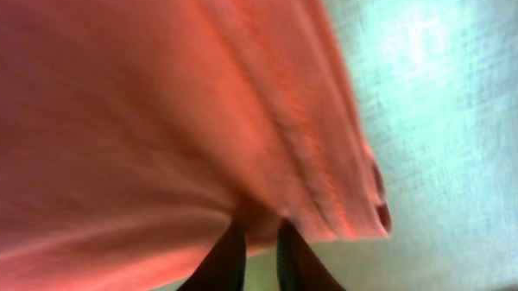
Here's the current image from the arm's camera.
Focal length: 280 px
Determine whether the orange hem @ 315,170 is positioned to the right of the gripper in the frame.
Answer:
Yep.
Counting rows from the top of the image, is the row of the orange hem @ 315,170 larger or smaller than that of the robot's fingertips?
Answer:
Smaller.
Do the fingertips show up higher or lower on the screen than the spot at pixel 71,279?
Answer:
Higher.
